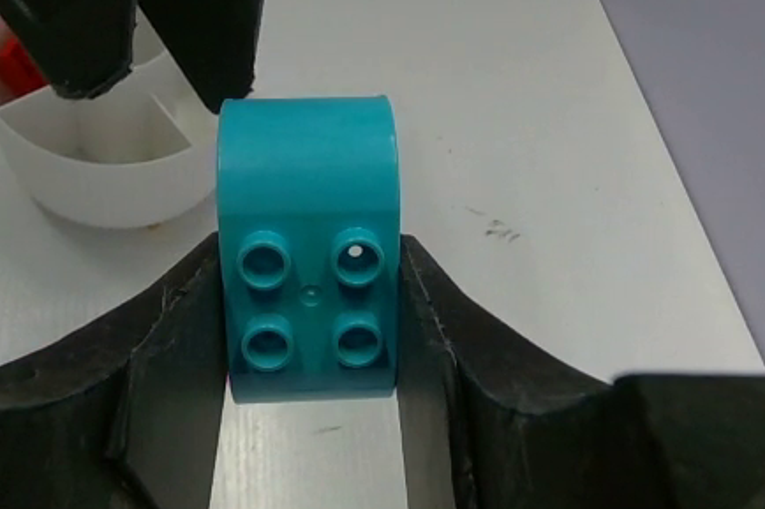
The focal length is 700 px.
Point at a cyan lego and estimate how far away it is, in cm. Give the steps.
Pixel: (307, 164)
Endpoints: (305, 99), (314, 396)
Size in pixels = √((314 - 305)² + (396 - 99)²) = 297 px
True size ≈ 5.7 cm
Depth = focal length · true size / size in pixels = 700 · 5.7 / 297 = 13.4 cm
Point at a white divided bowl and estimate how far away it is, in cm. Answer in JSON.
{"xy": [150, 164], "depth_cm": 35.6}
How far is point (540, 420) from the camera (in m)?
0.043
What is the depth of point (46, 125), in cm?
38.7
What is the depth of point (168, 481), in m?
0.091
